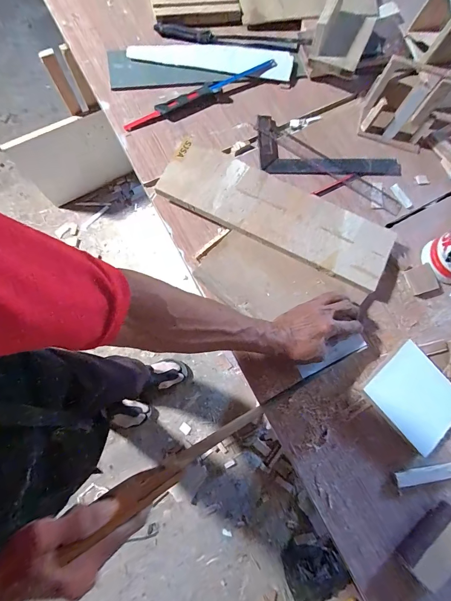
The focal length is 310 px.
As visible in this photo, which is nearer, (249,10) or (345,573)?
(249,10)

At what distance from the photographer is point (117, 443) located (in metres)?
1.11

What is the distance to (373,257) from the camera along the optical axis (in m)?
0.48

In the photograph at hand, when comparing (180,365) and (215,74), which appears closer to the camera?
(215,74)

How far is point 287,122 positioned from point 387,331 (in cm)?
41.8

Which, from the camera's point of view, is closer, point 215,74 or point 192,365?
point 215,74

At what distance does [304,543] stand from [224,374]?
2.087 ft

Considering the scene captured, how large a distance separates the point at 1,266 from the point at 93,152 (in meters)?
1.21

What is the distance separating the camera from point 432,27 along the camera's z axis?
58.4cm

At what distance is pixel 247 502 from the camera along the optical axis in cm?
109.4

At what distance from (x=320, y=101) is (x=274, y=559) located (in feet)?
4.51

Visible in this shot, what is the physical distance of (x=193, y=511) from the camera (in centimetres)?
108.7

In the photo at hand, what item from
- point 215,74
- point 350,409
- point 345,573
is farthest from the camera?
point 345,573

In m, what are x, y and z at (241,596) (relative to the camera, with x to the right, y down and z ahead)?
(0.053, 1.014, 1.045)

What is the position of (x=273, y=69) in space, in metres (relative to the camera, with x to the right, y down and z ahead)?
(0.090, -0.439, 0.581)

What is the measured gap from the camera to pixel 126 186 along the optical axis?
1.31 m

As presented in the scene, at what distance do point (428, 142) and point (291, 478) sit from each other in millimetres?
1084

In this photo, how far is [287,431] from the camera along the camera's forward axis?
45.2 centimetres

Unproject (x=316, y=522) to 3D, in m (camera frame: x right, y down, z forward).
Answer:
(0.316, 0.774, 1.066)

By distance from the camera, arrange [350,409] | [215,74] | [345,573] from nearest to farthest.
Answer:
1. [350,409]
2. [215,74]
3. [345,573]

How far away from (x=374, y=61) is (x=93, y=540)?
0.85m

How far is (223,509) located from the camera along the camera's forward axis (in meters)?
1.09

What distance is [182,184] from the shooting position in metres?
0.50
